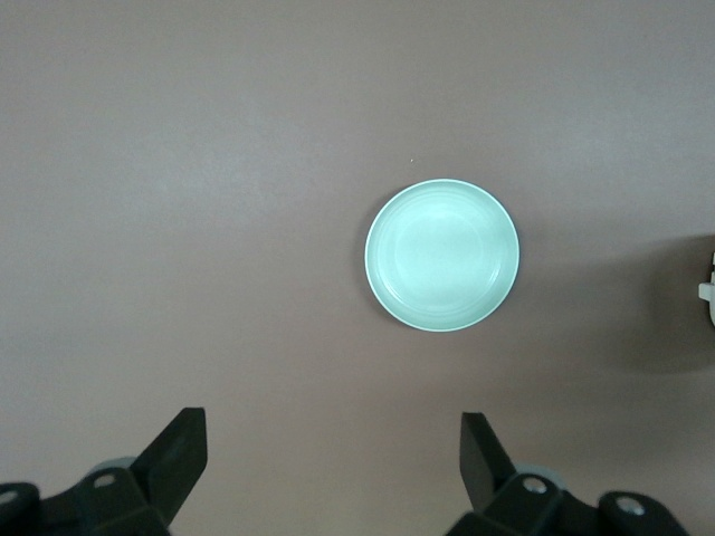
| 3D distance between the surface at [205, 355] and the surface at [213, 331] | 0.04 m |
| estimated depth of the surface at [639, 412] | 0.55 m |
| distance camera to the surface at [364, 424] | 0.57 m |
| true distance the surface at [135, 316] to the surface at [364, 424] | 0.33 m |
